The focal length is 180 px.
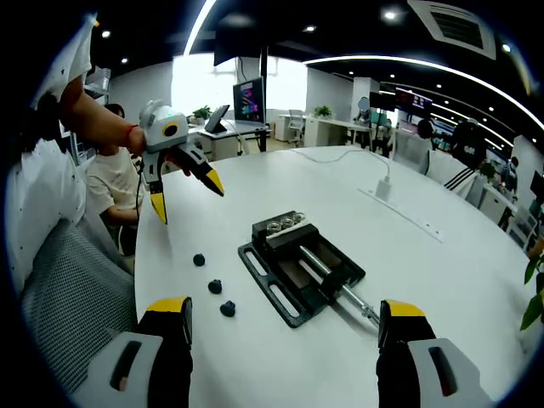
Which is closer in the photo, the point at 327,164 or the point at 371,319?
the point at 371,319

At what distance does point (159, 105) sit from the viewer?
207 mm

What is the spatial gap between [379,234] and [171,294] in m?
0.381

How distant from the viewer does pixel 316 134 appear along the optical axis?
3.296 meters

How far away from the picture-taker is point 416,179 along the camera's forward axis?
2.137 ft

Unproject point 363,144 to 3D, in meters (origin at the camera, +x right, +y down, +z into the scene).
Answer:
(1.830, -1.547, 3.441)

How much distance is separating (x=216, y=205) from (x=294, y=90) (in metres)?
4.914

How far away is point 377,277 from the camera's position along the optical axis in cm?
23.9

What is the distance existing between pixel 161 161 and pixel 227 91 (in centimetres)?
440.3

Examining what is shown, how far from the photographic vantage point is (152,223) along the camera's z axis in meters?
0.328

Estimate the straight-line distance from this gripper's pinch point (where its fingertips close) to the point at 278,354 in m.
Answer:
0.091

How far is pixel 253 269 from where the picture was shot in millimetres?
245

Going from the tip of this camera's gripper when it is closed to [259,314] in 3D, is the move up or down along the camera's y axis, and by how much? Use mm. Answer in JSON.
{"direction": "down", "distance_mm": 57}

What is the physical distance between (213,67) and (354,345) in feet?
15.903

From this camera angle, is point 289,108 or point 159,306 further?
point 289,108

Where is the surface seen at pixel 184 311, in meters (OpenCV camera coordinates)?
(-0.057, 0.057, 0.085)

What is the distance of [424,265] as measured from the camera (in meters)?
0.250

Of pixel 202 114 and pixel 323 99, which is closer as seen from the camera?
pixel 202 114

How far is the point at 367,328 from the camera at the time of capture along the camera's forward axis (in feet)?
0.565

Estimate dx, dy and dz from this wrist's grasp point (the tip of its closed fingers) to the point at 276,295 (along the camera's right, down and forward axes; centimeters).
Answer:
(-0.8, 4.0, 9.0)

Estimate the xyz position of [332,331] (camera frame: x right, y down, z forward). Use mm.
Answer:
(62, 136, 175)

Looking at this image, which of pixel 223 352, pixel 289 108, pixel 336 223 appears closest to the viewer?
pixel 223 352

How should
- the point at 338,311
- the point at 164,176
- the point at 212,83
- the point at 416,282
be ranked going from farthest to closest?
the point at 212,83
the point at 164,176
the point at 416,282
the point at 338,311

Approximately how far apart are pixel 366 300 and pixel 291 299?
0.105 metres

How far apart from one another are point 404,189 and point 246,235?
0.563m

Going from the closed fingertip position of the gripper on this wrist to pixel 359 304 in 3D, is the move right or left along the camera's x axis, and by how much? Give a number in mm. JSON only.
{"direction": "right", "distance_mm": 84}

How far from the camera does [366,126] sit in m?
3.271
